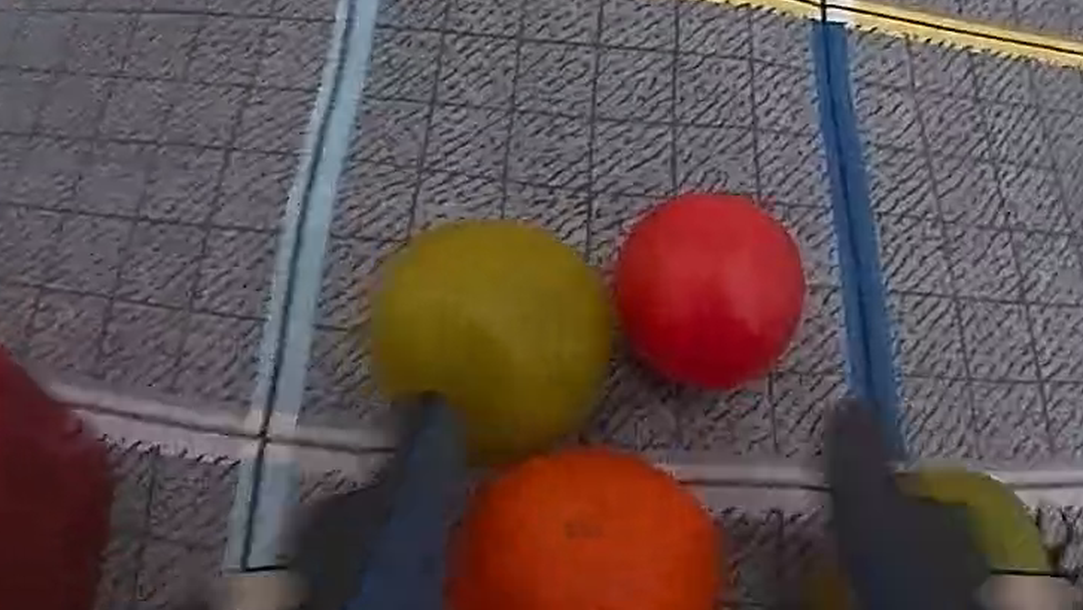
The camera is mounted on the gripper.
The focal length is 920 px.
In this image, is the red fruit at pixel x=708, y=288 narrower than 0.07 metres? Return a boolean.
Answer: true
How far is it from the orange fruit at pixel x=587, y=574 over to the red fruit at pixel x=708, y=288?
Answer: 0.048 metres
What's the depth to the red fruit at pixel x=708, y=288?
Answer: 0.137 metres
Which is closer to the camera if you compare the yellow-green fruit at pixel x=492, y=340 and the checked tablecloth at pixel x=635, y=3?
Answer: the yellow-green fruit
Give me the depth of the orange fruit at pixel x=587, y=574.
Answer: 0.107 metres
